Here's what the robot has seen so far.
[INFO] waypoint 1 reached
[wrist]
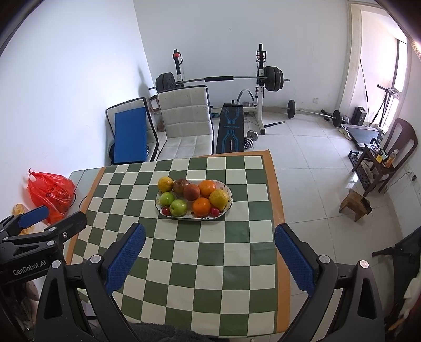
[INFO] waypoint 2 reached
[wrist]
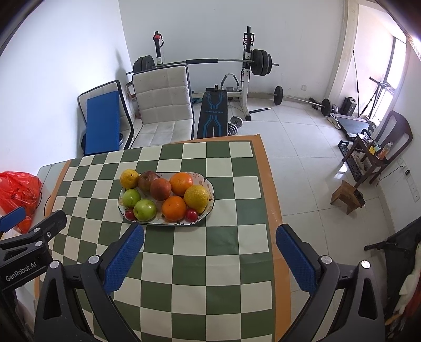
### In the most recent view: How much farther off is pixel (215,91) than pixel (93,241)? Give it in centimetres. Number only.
143.7

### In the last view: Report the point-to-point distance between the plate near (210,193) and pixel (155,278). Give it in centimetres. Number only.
25.9

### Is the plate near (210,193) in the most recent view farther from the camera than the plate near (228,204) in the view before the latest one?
No

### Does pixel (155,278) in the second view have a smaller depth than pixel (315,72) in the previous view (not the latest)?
Yes

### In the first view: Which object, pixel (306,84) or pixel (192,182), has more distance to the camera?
pixel (306,84)

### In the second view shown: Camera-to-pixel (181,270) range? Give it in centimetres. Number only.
33.3

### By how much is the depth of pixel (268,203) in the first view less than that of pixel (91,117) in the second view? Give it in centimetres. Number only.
34.9

